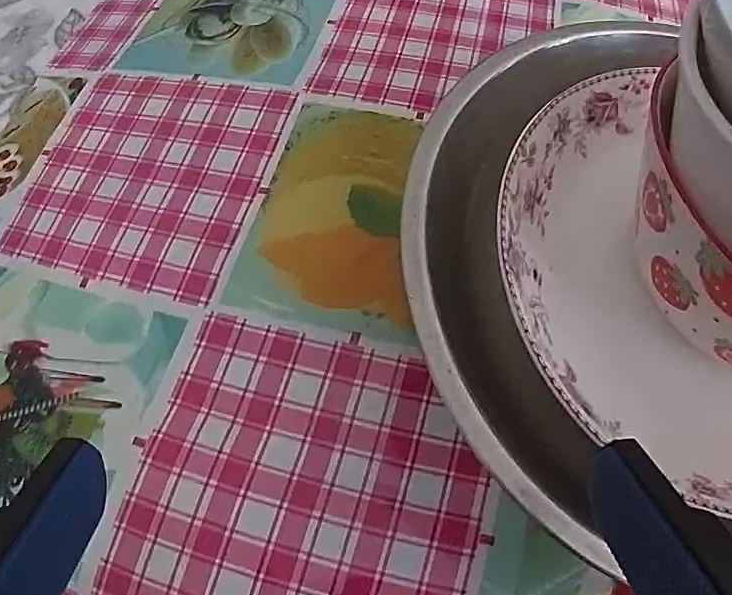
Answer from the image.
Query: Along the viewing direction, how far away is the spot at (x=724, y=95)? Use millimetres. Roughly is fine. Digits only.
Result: 116
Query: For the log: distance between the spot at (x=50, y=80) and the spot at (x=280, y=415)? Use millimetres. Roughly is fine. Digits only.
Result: 250
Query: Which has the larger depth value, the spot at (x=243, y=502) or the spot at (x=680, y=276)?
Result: spot at (x=243, y=502)
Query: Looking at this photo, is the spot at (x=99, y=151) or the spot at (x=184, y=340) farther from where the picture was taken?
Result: spot at (x=99, y=151)
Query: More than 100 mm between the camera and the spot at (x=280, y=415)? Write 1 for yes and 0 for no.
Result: 1
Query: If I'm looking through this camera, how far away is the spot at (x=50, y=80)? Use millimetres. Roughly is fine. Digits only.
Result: 313
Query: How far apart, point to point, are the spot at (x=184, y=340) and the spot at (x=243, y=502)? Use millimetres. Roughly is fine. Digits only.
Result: 70
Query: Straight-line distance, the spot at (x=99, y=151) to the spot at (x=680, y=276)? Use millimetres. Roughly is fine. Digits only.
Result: 267
